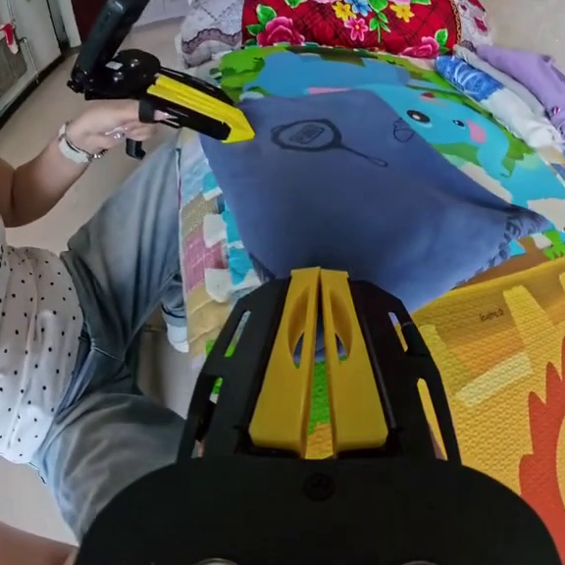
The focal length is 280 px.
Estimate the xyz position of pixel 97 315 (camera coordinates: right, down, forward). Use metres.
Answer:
(-0.329, 0.059, 0.433)

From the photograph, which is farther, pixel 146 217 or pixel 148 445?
pixel 146 217

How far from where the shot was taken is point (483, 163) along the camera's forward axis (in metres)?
0.372

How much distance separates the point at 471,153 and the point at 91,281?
28.52 inches

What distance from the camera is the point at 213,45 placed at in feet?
1.772

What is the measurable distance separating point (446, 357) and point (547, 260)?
254mm

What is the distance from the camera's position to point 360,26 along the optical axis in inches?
21.06

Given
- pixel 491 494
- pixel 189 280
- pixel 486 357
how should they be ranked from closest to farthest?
pixel 491 494, pixel 486 357, pixel 189 280

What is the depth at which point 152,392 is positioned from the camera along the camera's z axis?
0.752m

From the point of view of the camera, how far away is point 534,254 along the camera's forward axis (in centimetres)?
28.1

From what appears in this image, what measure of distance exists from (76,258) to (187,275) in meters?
0.299

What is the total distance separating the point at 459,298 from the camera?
0.819 ft

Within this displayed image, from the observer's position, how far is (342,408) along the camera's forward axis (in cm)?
6.5

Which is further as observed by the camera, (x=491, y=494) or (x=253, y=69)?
(x=253, y=69)

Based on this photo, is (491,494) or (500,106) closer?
(491,494)

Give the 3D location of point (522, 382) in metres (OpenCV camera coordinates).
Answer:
(0.239, 0.105, 0.201)

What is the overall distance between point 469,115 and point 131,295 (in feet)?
2.702

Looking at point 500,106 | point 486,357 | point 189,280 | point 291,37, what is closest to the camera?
point 486,357

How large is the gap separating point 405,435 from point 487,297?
27.5 cm

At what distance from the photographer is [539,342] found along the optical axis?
0.721 feet

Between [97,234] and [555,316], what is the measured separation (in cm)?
75.4

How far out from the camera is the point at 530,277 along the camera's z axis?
0.263 m

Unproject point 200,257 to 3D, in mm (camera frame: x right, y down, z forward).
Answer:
(-96, -29, 315)
